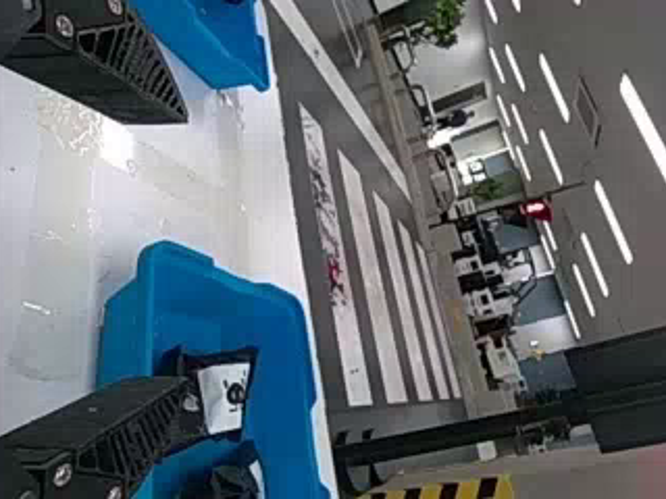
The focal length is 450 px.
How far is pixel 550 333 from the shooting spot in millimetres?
9421

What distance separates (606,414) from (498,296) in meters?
8.436

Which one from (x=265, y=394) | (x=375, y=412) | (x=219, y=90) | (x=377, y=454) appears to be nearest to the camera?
(x=265, y=394)

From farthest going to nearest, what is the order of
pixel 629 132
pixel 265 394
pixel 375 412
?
pixel 629 132
pixel 375 412
pixel 265 394

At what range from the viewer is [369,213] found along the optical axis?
4479 millimetres

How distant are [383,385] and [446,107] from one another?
615.4cm

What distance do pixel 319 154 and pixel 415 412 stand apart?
2.328 m

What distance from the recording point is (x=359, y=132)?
5.280 metres

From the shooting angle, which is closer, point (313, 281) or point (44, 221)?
point (44, 221)

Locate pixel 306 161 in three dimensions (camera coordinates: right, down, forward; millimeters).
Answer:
(-183, -632, 3238)

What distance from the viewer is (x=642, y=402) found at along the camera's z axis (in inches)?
53.08

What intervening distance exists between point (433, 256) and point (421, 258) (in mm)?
828

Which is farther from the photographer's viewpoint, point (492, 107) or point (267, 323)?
point (492, 107)

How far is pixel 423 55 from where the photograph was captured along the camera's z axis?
25.748ft

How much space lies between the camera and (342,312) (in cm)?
299.5

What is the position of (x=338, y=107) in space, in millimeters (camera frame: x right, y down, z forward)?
(58, -1485, 4696)

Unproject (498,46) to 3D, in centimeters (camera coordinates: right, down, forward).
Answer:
(282.1, -346.3, 753.2)

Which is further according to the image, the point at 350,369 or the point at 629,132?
the point at 629,132

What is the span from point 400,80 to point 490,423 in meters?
7.507

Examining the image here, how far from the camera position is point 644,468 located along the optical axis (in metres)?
1.861

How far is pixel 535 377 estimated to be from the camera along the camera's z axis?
36.380 ft

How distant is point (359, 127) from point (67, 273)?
5.216 metres

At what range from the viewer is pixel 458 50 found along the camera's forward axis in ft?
25.239
